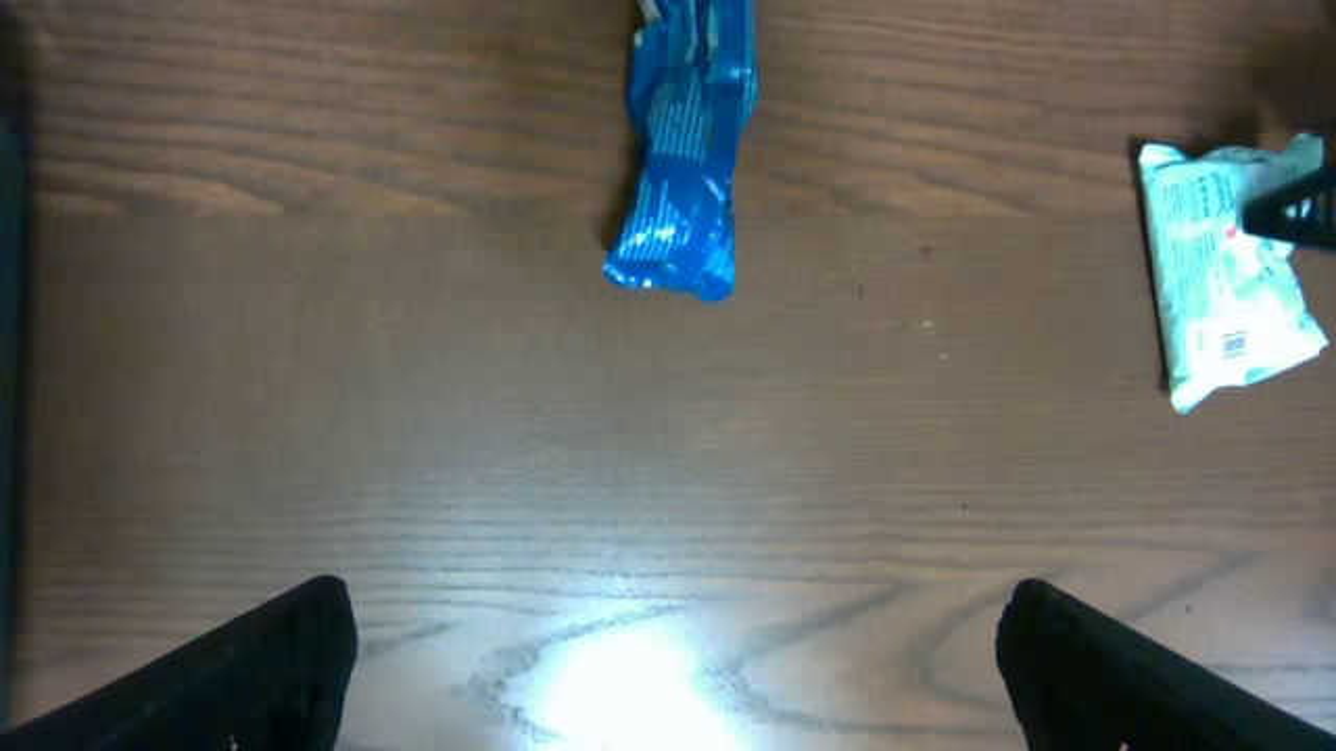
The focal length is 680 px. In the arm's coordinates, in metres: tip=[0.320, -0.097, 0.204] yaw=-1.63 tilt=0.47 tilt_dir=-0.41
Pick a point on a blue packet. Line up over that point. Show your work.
Blue packet: pixel (694, 59)
Going straight down, the gripper lands at: (590, 443)
Gap right in the picture: about 0.039 m
Gap up in the picture: about 0.163 m
Picture right, in the arm's axes = (cos(yaw), sin(yaw)) = (cos(-1.63), sin(-1.63)) = (-0.059, -0.998)
Picture up, in the arm's axes = (-sin(yaw), cos(yaw)) = (0.998, -0.059)
Move = gap right * picture right + gap up * picture up = 0.039 * (-0.059, -0.998) + 0.163 * (0.998, -0.059) = (0.160, -0.049) m
Goal = tip + move = (0.320, -0.097) + (0.160, -0.049) = (0.480, -0.146) m
Length of the move = sqrt(0.160^2 + (-0.049)^2) = 0.167 m
Lined up before moving (within 0.02 m)? 0.167 >= 0.02, so no
